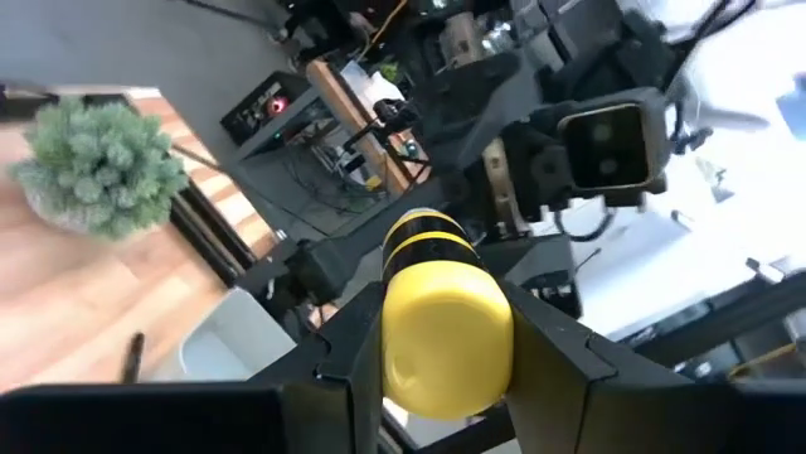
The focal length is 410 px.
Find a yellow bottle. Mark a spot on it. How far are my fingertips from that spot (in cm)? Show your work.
Where the fingertips would meet: pixel (443, 302), depth ≈ 11.0 cm
Yellow bottle: pixel (446, 322), depth ≈ 8.6 cm
Ahead = object depth − fingertip depth = 8.6 − 11.0 = -2.4 cm
Right of the fingertips ≈ -0.2 cm
Down from the fingertips ≈ 0.0 cm
Total distance = √(ahead² + right² + down²) = √((-2.4)² + (-0.2)² + 0.0²) = 2.4 cm
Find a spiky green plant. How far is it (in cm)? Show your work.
Position in the image: (102, 174)
Edge pixels: (80, 219), (127, 109)
Size in pixels = √((127 − 80)² + (219 − 109)²) = 120 px
Real size ≈ 11.9 cm
Depth = focal length × real size ÷ size in pixels = 410 × 11.9 ÷ 120 = 40.7 cm
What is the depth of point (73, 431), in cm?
3.5
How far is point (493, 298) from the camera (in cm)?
8.7
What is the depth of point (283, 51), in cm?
404.9
